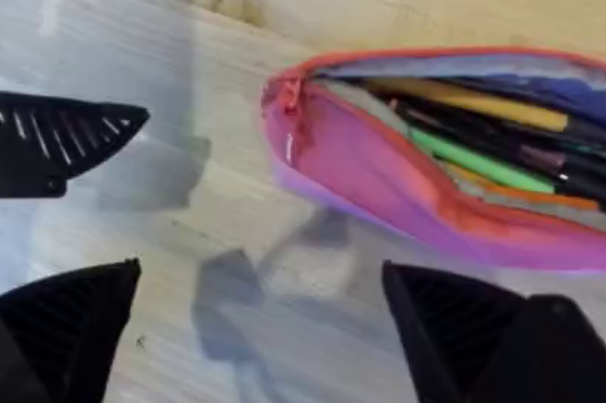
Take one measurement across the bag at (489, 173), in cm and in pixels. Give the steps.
Real span ≈ 10.5 cm
Endpoints: (482, 263), (499, 47)
Span in the image = √((499 - 482)² + (263 - 47)²) = 217 px
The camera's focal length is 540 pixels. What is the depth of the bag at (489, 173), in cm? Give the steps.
Depth = focal length · real span / span in the image = 540 · 10.5 / 217 = 26.1 cm
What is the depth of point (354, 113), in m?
0.257
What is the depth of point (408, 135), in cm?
26.3
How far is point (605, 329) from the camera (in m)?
0.314
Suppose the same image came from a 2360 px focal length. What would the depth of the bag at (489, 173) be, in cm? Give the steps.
Depth = focal length · real span / span in the image = 2360 · 10.5 / 217 = 114.2 cm
